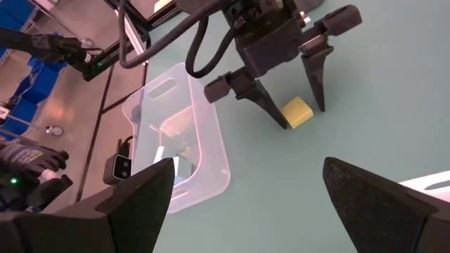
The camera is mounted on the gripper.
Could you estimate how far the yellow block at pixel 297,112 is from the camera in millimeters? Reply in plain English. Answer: About 281 millimeters.
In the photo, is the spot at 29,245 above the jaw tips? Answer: No.
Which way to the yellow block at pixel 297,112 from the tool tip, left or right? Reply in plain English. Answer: My answer: right.
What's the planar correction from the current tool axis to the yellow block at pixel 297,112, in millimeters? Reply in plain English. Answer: You'd move 78 millimeters to the right and 25 millimeters down.
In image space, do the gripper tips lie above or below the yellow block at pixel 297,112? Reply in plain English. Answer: In the image, the gripper tips are below the yellow block at pixel 297,112.
